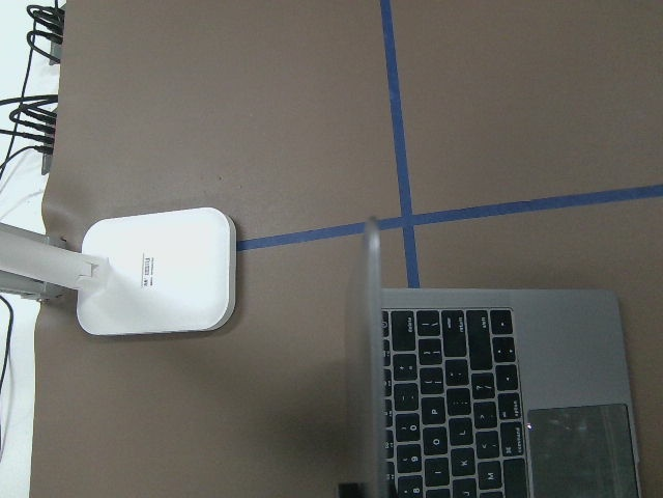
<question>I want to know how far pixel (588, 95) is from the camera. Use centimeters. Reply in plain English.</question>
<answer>The depth of pixel (588, 95) is 41.8 centimeters.</answer>
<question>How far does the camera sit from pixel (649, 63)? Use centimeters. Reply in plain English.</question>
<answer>The z-distance from the camera to pixel (649, 63) is 41.0 centimeters.</answer>
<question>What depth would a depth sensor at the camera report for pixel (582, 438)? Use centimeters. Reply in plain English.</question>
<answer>Relative to the camera, pixel (582, 438) sits at a depth of 36.2 centimeters.</answer>
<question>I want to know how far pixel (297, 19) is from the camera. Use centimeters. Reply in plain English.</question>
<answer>Pixel (297, 19) is at a depth of 51.3 centimeters.</answer>
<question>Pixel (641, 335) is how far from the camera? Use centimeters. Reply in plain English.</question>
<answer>Looking through the camera, pixel (641, 335) is about 36.9 centimeters away.</answer>
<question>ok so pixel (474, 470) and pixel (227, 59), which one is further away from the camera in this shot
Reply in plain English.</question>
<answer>Of the two, pixel (474, 470) and pixel (227, 59), the farther is pixel (227, 59).</answer>
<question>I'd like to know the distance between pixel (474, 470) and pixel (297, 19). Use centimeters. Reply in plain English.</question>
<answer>The distance separating pixel (474, 470) and pixel (297, 19) is roughly 46.4 centimeters.</answer>
